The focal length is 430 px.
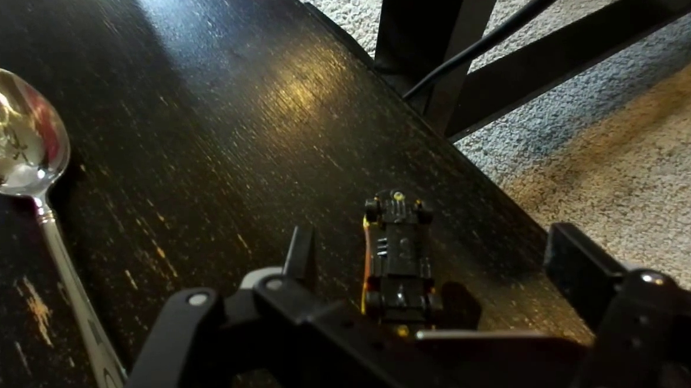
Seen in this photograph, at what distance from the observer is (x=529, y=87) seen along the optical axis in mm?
667

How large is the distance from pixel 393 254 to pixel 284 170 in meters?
0.075

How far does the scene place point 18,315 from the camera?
17.9 centimetres

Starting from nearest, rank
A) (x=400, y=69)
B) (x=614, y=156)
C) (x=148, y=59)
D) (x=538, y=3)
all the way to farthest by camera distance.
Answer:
(x=538, y=3), (x=148, y=59), (x=400, y=69), (x=614, y=156)

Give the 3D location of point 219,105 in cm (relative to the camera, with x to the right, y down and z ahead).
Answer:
(-7.0, -4.9, 23.8)

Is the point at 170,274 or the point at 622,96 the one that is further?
the point at 622,96

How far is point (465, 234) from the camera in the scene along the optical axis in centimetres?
20.8

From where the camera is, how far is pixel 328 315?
0.094 metres

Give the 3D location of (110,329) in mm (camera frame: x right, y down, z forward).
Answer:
(-96, 56, 179)

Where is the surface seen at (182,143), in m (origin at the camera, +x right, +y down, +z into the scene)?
(-0.085, -0.026, 0.225)

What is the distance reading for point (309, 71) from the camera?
0.833ft

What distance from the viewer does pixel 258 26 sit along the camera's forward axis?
271 millimetres

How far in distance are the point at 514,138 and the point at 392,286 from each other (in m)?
0.664

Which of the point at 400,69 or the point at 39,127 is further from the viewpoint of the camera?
the point at 400,69

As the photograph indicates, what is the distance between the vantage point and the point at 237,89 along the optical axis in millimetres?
244

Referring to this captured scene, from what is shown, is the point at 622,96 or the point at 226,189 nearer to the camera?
the point at 226,189

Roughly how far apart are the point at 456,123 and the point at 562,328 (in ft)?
1.526

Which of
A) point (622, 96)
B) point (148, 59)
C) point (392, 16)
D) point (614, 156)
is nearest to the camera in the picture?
point (148, 59)

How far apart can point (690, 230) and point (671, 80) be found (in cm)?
34.3

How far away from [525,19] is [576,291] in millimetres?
168

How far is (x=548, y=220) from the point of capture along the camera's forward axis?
0.683 m

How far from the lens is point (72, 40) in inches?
10.13

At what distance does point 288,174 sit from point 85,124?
11.1cm
